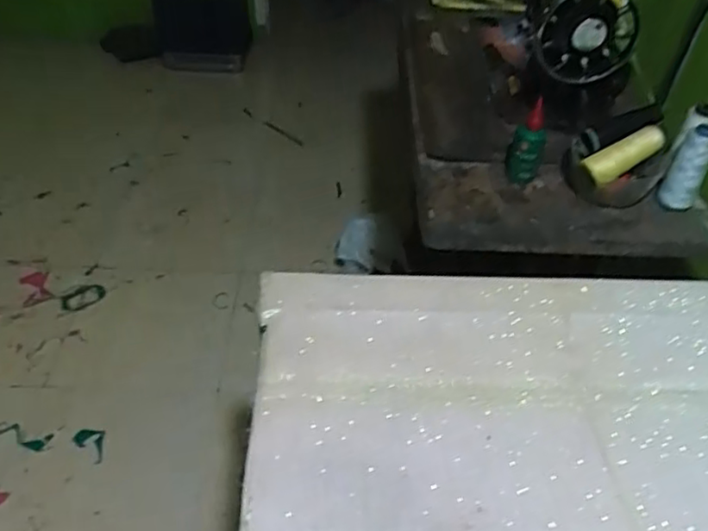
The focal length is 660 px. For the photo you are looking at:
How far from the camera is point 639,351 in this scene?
673 millimetres

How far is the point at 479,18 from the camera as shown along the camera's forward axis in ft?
3.874

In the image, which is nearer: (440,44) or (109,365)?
(440,44)

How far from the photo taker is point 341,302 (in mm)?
710

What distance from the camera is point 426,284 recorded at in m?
0.732

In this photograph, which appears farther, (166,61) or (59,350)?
(166,61)

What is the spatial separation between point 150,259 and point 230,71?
1020 millimetres

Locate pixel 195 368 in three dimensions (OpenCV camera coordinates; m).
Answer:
(-0.369, 0.240, 1.543)

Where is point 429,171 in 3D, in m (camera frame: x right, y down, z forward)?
(0.103, -0.128, 0.897)

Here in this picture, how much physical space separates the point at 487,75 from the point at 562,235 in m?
0.339

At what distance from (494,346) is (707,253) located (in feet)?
1.118

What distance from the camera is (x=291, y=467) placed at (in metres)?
0.578

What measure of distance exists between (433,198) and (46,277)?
1276 millimetres

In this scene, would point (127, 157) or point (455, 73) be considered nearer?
point (455, 73)

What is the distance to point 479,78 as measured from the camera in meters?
1.037

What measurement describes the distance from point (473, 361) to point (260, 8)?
204.7 centimetres

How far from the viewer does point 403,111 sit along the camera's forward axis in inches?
70.25

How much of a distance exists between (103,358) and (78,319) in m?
0.176

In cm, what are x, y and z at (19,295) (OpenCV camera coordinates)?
(-85.9, 7.6, 170.2)

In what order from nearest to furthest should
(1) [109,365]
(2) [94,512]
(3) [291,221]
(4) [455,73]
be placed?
(4) [455,73] < (2) [94,512] < (1) [109,365] < (3) [291,221]

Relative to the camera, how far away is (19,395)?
1.492m

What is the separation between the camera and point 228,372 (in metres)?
1.509

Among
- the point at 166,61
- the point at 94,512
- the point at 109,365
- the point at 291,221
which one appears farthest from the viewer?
the point at 166,61
